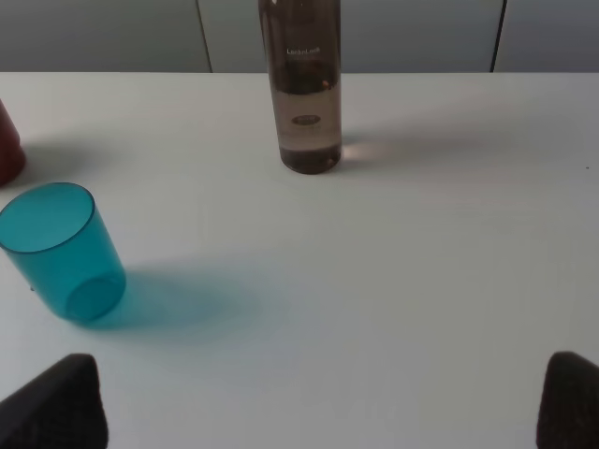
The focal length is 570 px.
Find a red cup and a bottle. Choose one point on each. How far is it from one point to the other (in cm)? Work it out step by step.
Red cup: pixel (7, 144), depth ≈ 56.0 cm
Bottle: pixel (304, 104), depth ≈ 50.5 cm
Gap across the image ≈ 28.9 cm
Depth gap = 56.0 − 50.5 = 5.5 cm
Straight-line distance = √(gap across the image² + depth gap²) = √(28.9² + 5.5²) = 29.4 cm
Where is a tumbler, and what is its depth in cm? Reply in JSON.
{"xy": [61, 247], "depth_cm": 38.0}
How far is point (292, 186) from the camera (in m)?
0.54
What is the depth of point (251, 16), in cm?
77.1
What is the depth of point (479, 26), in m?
0.80
